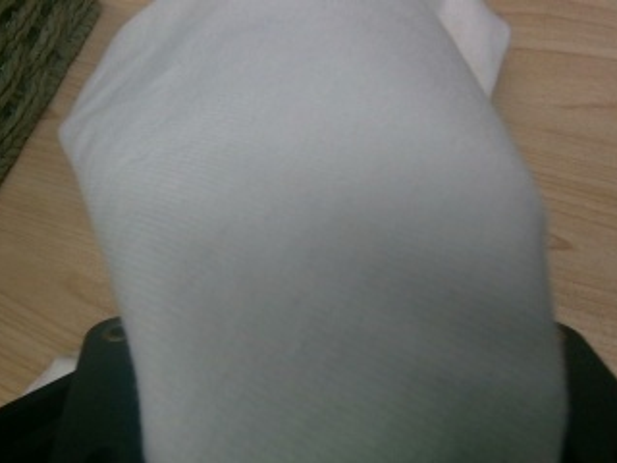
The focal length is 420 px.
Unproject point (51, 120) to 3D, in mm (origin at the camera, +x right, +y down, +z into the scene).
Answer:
(-95, -41, 146)

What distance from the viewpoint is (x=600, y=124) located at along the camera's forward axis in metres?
0.140

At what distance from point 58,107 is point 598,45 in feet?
0.625

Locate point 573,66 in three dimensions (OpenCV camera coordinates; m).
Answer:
(0.088, -0.055, 0.147)

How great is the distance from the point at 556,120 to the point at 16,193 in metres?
0.182

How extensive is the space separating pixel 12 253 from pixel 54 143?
1.64 inches

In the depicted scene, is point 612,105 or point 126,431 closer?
point 126,431

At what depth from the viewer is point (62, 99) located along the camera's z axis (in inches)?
5.85

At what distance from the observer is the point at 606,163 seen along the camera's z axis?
13.6 centimetres

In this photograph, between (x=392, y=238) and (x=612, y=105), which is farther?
(x=612, y=105)

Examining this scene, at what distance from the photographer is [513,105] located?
0.469ft

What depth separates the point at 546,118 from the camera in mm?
141

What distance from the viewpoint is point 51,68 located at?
0.473 feet

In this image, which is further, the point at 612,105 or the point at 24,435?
the point at 612,105

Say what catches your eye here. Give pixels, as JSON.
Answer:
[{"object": "white cloth", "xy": [317, 240]}]

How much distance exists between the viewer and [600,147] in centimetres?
13.8

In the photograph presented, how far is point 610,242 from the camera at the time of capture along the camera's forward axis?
12.8 cm
